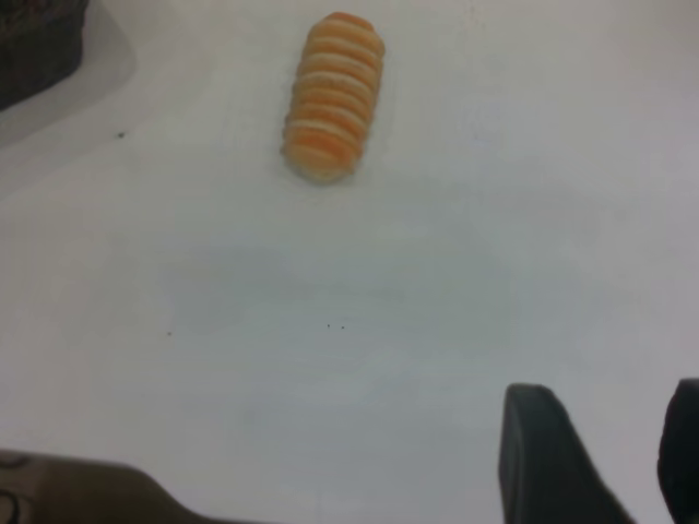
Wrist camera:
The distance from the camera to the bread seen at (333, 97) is 0.48 meters.
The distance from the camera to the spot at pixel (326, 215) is 0.48 meters.
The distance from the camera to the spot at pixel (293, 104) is 0.50 meters.
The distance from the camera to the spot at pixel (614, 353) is 0.44 meters.
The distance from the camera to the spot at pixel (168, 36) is 0.56 meters.
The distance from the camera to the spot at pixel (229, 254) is 0.47 meters.
